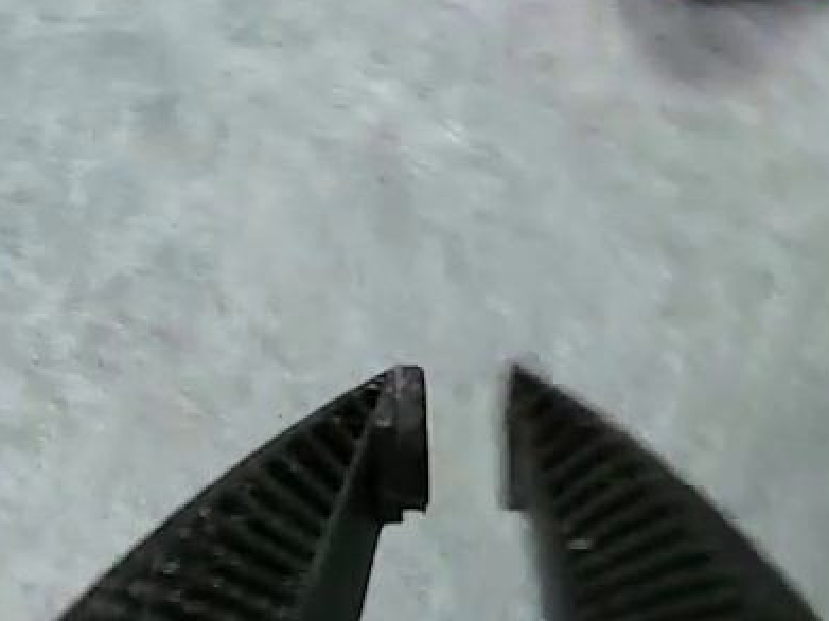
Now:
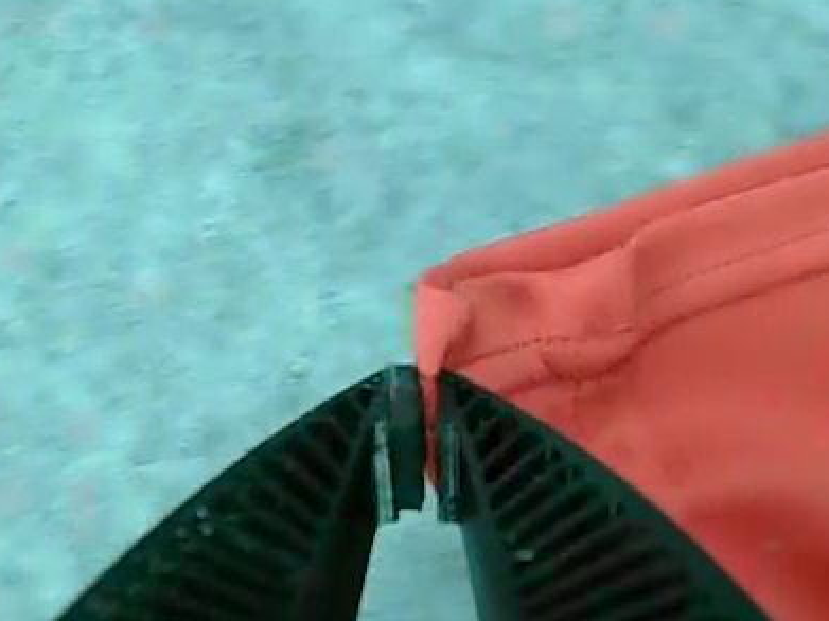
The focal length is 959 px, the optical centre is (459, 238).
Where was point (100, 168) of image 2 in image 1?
[77, 168]
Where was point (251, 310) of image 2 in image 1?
[165, 235]
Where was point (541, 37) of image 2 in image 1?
[326, 61]
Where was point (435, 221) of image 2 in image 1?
[273, 167]
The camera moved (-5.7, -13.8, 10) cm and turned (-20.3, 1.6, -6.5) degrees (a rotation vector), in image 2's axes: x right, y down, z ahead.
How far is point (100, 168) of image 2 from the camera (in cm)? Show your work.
Match in image 1: (77, 168)
Lens distortion: small
Corrected for the turn = (77, 168) rotated by (20.3, -1.6, 6.5) degrees = (36, -253)
Parallax in y = -253 - 168 = -421 px
Pixels from centre = -253 - 238 = -491 px
Depth = (focal length * move down - pixels from centre * move ahead) / parallax = (959 * (-13.8) - (-491) * 10) / (-421) = (-13234.2 - (-4910)) / (-421) = -8324.2 / (-421) = 19.8 cm
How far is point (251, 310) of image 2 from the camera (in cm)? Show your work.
Match in image 1: (165, 235)
Lens distortion: small
Corrected for the turn = (165, 235) rotated by (20.3, -1.6, 6.5) degrees = (135, -160)
Parallax in y = -160 - 310 = -470 px
Pixels from centre = -160 - 238 = -398 px
Depth = (focal length * move down - pixels from centre * move ahead) / parallax = (959 * (-13.8) - (-398) * 10) / (-470) = (-13234.2 - (-3980)) / (-470) = -9254.2 / (-470) = 19.7 cm
